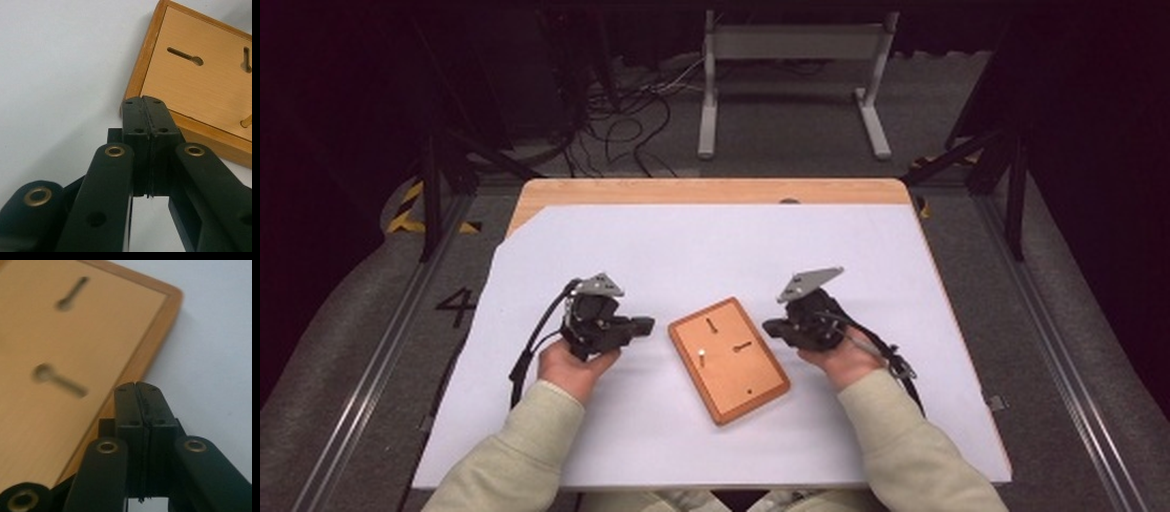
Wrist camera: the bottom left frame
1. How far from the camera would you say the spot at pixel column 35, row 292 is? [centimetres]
15.7
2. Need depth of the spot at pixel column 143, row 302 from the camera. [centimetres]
15.7
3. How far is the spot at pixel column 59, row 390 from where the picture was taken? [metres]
0.134
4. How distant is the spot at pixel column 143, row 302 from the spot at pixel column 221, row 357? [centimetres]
5.8
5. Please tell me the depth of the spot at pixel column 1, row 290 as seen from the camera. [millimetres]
157
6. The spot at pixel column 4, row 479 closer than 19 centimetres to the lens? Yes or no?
Yes
